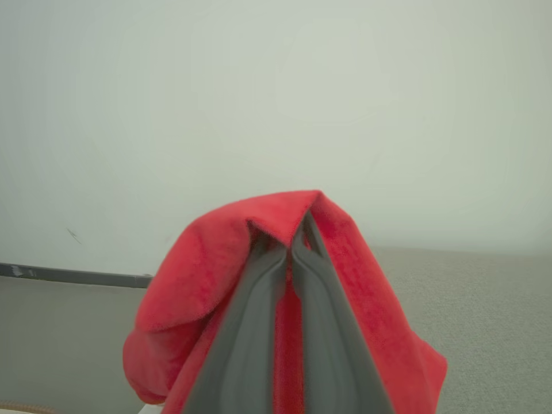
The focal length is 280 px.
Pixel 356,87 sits 63.5 centimeters from the camera.
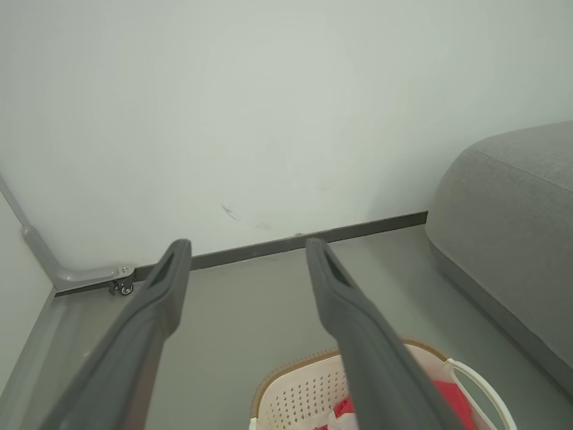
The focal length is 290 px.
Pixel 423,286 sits 77.4 centimeters from the camera.
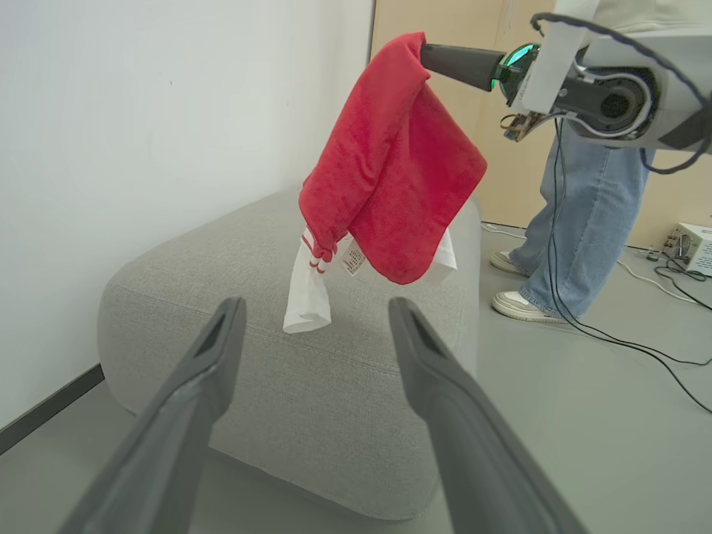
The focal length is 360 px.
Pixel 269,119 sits 118.8 centimeters from the camera.
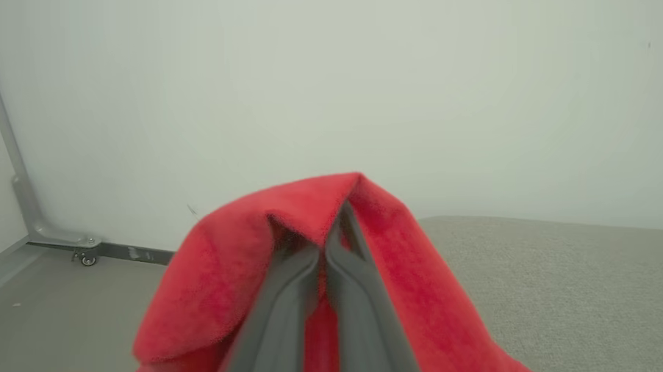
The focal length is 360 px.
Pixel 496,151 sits 73.9 centimeters from the camera.
